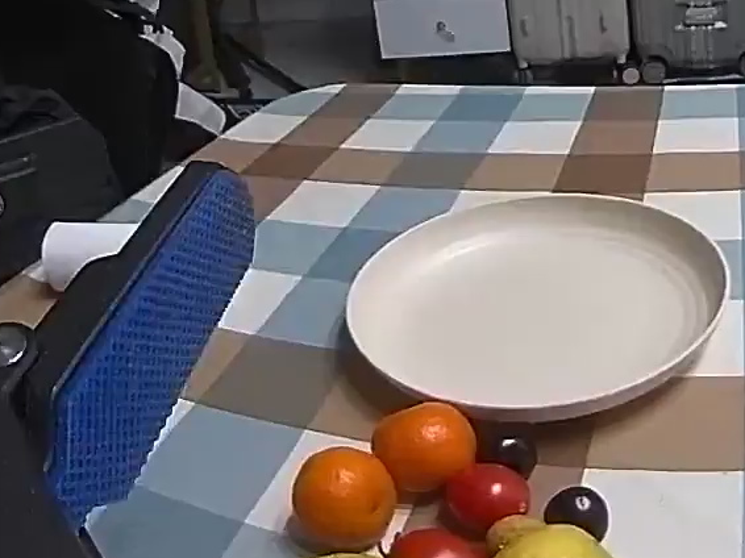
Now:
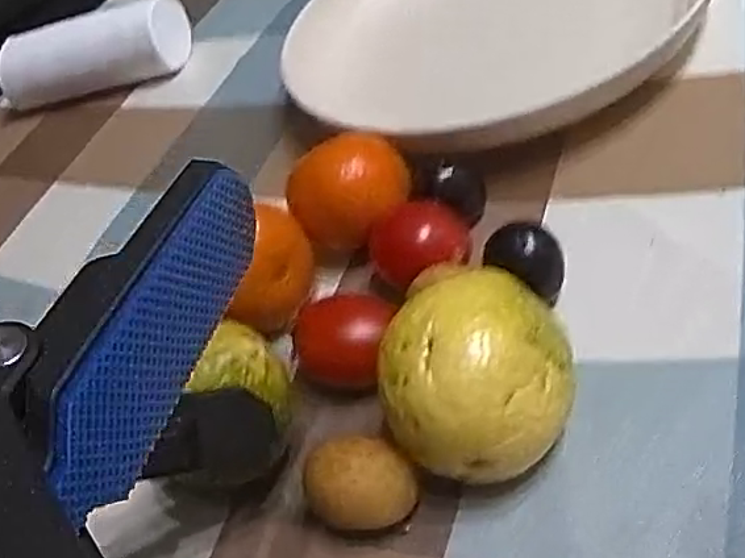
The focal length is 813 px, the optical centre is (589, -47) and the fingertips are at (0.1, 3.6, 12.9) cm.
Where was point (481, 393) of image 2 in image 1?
out of view
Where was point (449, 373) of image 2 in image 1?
out of view
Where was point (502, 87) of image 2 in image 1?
[541, 371]
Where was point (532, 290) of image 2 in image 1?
[596, 539]
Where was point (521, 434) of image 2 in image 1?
out of view
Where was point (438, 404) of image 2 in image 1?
out of view
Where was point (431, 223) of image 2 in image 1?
[500, 482]
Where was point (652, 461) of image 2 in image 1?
out of view
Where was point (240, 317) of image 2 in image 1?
[336, 538]
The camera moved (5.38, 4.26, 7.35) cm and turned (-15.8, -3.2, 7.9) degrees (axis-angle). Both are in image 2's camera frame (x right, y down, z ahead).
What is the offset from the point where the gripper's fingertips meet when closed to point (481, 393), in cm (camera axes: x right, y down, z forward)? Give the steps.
Match in image 1: out of view, so can't triangulate
Depth by eye ~ 15.5 cm
Right of the camera ~ -2.3 cm
Down from the camera ~ 9.4 cm
From the fingertips = (right, down, depth) - fingertips = (-2.3, 9.4, 15.5) - (0.1, 3.6, 12.9) = (-2.4, 5.8, 2.6) cm
If I closed now, would that point be between the fingertips? no
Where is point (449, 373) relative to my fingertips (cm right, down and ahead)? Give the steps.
Match in image 1: out of view, so can't triangulate
Depth by eye ~ 15.7 cm
Right of the camera ~ -3.0 cm
Down from the camera ~ 9.1 cm
From the fingertips = (right, down, depth) - fingertips = (-3.0, 9.1, 15.7) - (0.1, 3.6, 12.9) = (-3.1, 5.5, 2.8) cm
If I closed now, would that point be between the fingertips? no
